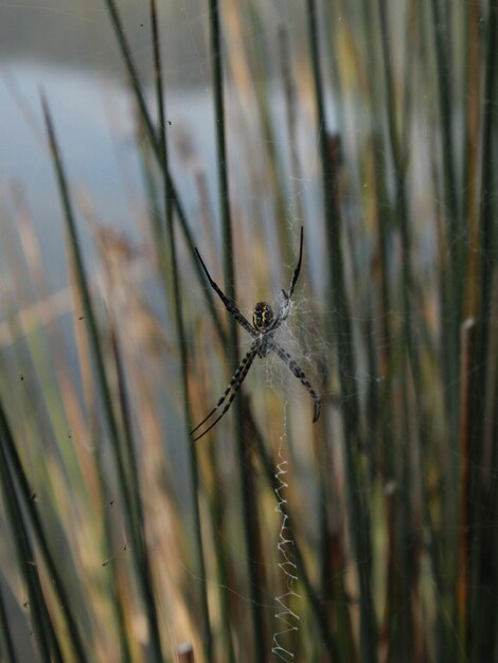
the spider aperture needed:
0.034 metres
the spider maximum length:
0.063 metres
